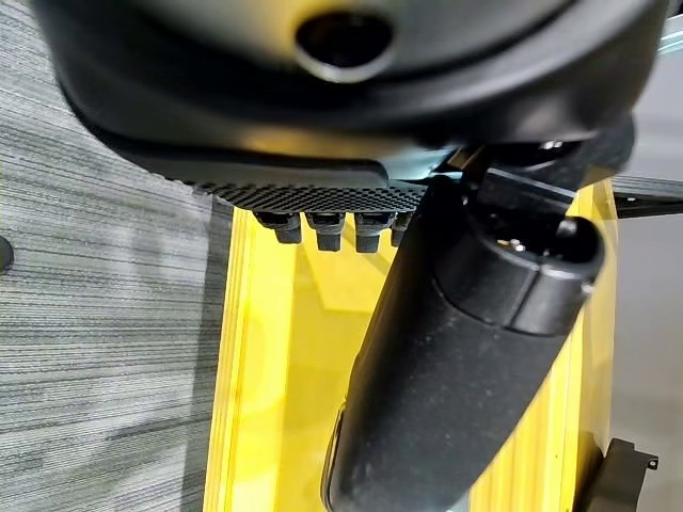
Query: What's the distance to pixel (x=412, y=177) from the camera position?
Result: It's roughly 6.7 cm from the lens.
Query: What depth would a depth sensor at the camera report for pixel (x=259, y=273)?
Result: Around 44.2 cm.
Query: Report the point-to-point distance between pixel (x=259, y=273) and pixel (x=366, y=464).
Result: That's roughly 38.8 cm.
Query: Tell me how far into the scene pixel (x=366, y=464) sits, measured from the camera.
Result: The depth is 8.1 cm.
